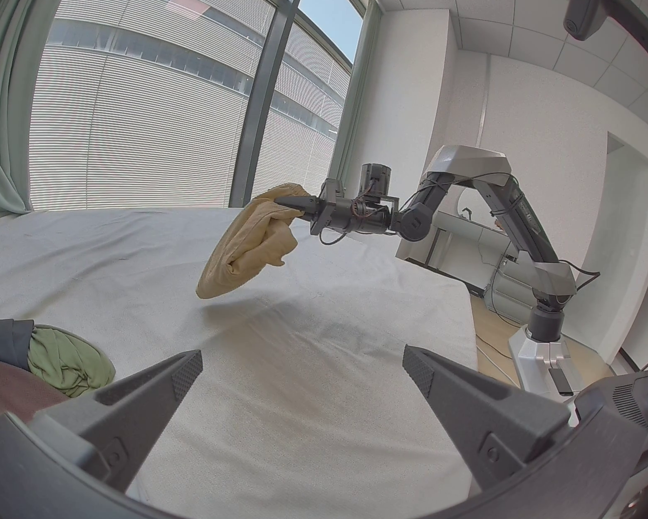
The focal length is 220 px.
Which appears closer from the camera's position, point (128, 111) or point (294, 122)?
point (128, 111)

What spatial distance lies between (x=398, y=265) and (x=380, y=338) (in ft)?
2.098

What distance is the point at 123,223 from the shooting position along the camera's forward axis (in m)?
0.617

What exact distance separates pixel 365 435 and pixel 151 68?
5.258 feet

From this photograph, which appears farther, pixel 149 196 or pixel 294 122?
pixel 294 122

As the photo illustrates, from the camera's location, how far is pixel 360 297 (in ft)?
2.137

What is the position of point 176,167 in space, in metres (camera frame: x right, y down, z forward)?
(-0.868, -0.543, 1.022)

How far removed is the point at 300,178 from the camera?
1.869 meters

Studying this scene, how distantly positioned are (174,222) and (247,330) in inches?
28.39

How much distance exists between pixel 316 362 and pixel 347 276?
0.439m

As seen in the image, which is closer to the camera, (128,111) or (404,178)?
(128,111)

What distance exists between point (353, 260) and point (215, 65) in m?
1.436

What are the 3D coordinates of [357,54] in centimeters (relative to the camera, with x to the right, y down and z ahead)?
(41.2, -206.3, 163.9)

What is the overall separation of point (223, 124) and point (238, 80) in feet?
1.103

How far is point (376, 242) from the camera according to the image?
212.1 centimetres

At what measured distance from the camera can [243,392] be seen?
275mm

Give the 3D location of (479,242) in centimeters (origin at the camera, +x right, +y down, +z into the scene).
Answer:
(164.8, -15.0, 202.8)

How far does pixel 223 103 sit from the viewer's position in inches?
42.93

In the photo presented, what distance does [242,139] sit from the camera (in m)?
1.325

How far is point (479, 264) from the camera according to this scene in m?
2.281

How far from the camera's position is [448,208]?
7.601ft

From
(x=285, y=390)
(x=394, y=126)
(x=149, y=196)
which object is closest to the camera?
(x=285, y=390)

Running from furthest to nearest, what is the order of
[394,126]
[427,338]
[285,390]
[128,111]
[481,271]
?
[481,271] → [394,126] → [128,111] → [427,338] → [285,390]
